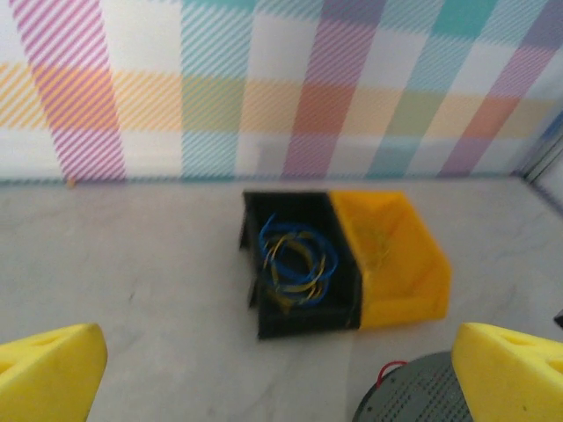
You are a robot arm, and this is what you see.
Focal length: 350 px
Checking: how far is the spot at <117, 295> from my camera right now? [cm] 40.2cm
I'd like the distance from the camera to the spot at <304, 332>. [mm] 385mm
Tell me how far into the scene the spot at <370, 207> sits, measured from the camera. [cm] 51.0cm
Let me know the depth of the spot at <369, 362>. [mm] 401mm
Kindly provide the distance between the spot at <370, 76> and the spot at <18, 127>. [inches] 19.9in
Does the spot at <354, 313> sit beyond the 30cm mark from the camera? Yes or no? Yes
